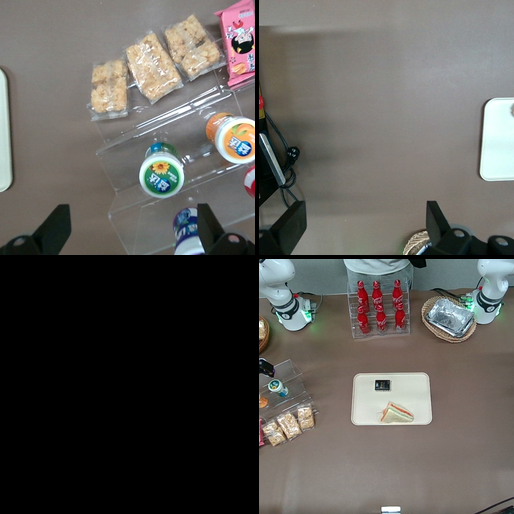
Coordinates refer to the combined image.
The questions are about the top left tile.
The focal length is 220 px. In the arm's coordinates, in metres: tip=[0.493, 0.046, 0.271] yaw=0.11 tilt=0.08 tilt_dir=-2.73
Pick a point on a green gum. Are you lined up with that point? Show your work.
Green gum: at (162, 174)
Where the gripper would land: (149, 161)
Error right in the image ~ 0.016 m
Error up in the image ~ -0.015 m
Image right, in the arm's axes = (cos(yaw), sin(yaw)) = (cos(0.11), sin(0.11)) = (0.994, 0.110)
Image up, in the arm's axes = (-sin(yaw), cos(yaw)) = (-0.110, 0.994)
Move = error right * image right + error up * image up = 0.016 * (0.994, 0.110) + (-0.015) * (-0.110, 0.994) = (0.018, -0.013) m
New position = tip + move = (0.493, 0.046) + (0.018, -0.013) = (0.511, 0.033) m
Length of the move = sqrt(0.018**2 + (-0.013)**2) = 0.022 m
Lined up (within 0.02 m)? 0.022 >= 0.02, so no
